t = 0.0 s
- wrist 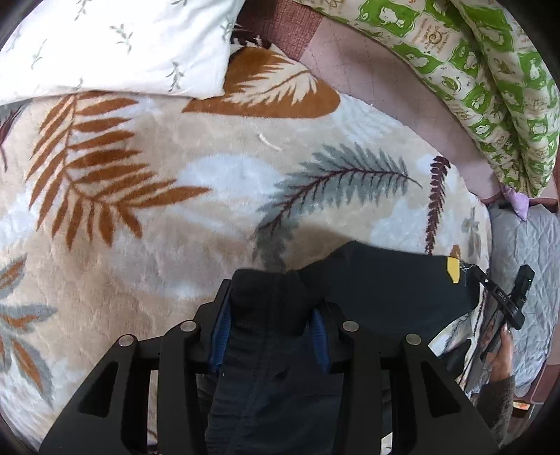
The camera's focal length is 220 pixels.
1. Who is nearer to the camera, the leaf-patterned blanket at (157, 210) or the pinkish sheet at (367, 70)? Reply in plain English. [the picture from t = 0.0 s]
Closer: the leaf-patterned blanket
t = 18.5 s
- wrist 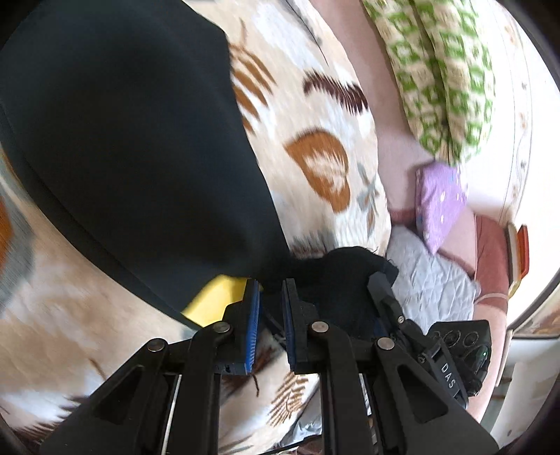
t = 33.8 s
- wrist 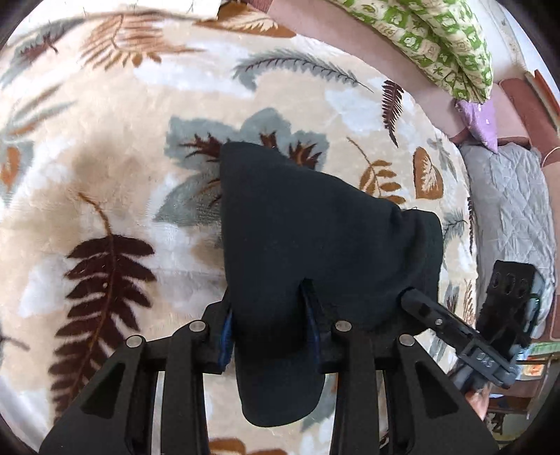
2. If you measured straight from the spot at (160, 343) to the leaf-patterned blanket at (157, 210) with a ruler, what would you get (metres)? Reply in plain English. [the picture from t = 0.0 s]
The distance is about 0.089 m.
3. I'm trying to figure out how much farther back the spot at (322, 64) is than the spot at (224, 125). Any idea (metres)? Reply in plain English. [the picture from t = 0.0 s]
About 0.038 m further away.
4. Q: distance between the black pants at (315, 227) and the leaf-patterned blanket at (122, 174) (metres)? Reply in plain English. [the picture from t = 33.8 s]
The distance is about 0.130 m.
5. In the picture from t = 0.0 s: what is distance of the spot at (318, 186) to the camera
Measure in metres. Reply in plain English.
Its depth is about 0.177 m.
